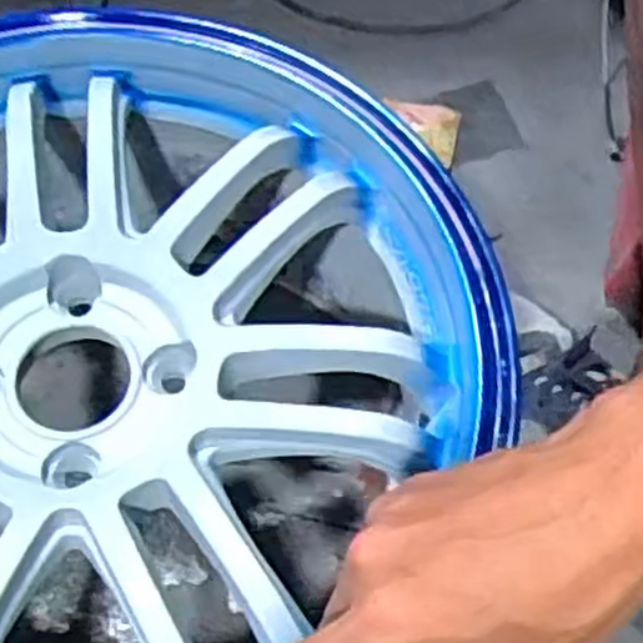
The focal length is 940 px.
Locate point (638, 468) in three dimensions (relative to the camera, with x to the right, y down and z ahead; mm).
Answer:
(99, 46, 298)

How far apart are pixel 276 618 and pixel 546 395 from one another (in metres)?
0.264

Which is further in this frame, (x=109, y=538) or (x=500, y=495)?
(x=109, y=538)

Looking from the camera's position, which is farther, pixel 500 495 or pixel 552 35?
pixel 552 35

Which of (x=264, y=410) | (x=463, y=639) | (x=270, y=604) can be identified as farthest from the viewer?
(x=264, y=410)

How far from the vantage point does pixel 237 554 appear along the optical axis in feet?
1.338

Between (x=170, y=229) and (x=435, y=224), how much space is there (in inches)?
5.43

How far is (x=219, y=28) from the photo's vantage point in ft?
1.768

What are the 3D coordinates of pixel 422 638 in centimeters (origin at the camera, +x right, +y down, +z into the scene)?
(3.2, 10.1, 29.8)

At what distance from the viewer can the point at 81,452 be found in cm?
46.2

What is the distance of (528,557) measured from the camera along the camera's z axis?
0.297 metres

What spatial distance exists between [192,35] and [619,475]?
1.177 ft

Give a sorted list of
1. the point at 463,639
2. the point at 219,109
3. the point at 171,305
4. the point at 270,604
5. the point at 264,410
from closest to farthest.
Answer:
1. the point at 463,639
2. the point at 270,604
3. the point at 264,410
4. the point at 171,305
5. the point at 219,109

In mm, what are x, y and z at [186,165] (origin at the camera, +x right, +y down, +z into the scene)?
(-86, -98, 600)

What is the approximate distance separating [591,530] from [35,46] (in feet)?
1.312

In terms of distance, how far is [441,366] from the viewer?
0.473 meters

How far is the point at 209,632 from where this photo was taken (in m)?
0.572

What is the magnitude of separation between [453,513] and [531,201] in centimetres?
47.7

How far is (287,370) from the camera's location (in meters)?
0.467

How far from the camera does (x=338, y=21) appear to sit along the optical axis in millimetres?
792

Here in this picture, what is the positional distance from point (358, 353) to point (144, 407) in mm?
112

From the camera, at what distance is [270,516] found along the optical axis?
610 millimetres

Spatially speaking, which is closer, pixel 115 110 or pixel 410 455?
pixel 410 455
